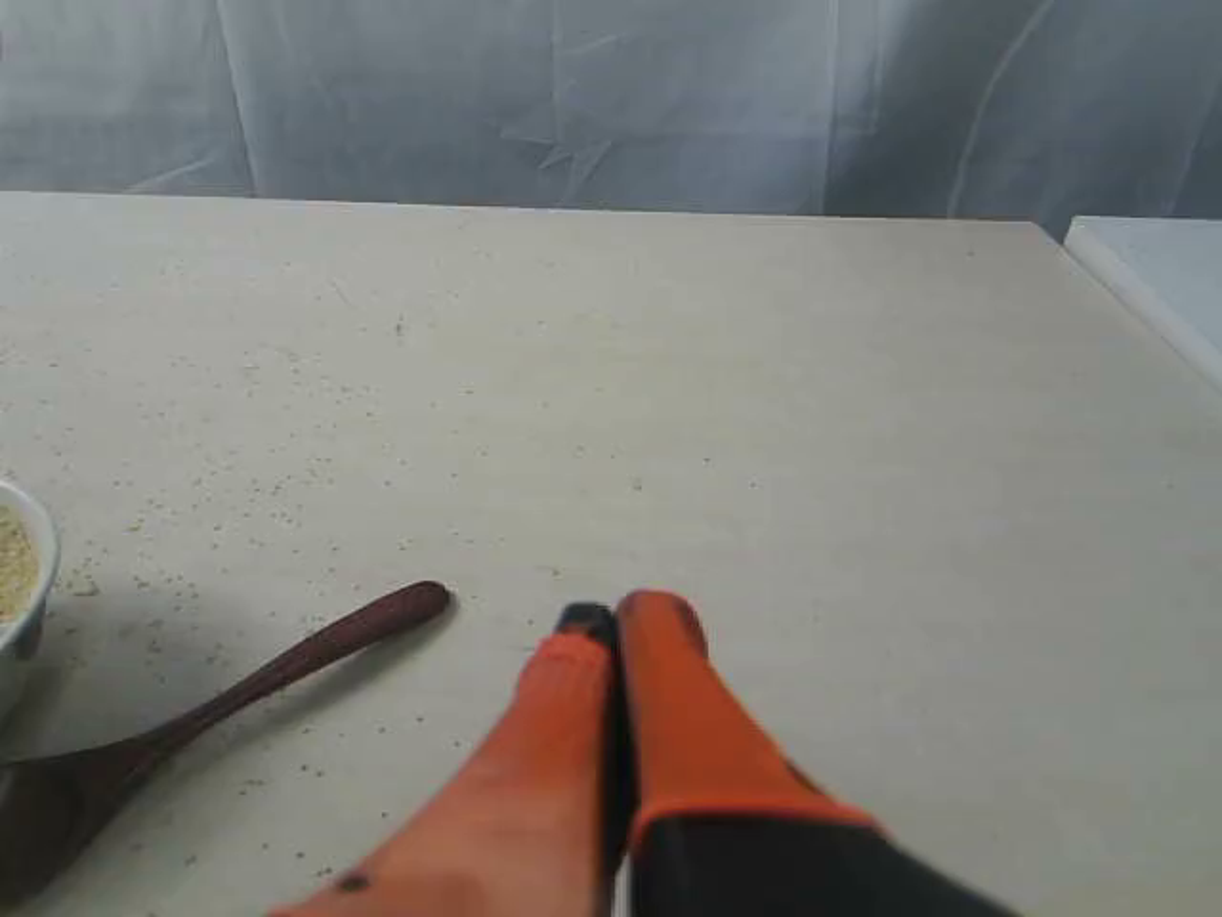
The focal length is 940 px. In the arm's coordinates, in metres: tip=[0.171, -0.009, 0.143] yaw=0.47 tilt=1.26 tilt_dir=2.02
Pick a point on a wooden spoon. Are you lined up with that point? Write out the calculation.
Wooden spoon: pixel (287, 667)
Spot straight below the gripper: below the picture
Offset right in the picture ≈ -0.091 m
Offset up in the picture ≈ 0.124 m
Picture right, in the arm's axes = (cos(yaw), sin(yaw)) = (cos(0.47), sin(0.47)) = (0.892, 0.453)
Picture up, in the arm's axes = (-sin(yaw), cos(yaw)) = (-0.453, 0.892)
Move = offset right * picture right + offset up * picture up = -0.091 * (0.892, 0.453) + 0.124 * (-0.453, 0.892) = (-0.137, 0.069) m
Target = tip + move = (0.171, -0.009) + (-0.137, 0.069) = (0.034, 0.060) m
Distance to move = sqrt((-0.137)^2 + 0.069^2) = 0.153 m
Lined up (within 0.02 m)? 0.153 >= 0.02, so no
